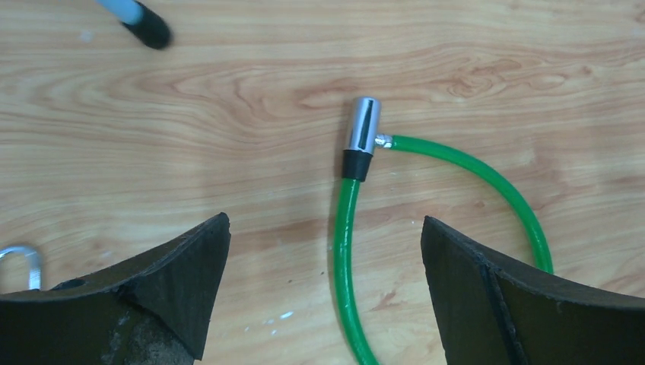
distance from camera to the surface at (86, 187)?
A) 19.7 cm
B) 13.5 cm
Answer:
A
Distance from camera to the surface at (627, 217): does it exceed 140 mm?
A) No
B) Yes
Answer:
B
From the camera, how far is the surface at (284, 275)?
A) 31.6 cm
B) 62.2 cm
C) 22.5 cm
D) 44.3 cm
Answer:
C
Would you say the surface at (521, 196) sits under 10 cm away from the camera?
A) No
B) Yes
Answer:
A
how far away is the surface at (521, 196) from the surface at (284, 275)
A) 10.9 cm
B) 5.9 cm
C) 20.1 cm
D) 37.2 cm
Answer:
C
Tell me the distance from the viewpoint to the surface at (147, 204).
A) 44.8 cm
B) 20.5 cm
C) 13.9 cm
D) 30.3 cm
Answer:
B
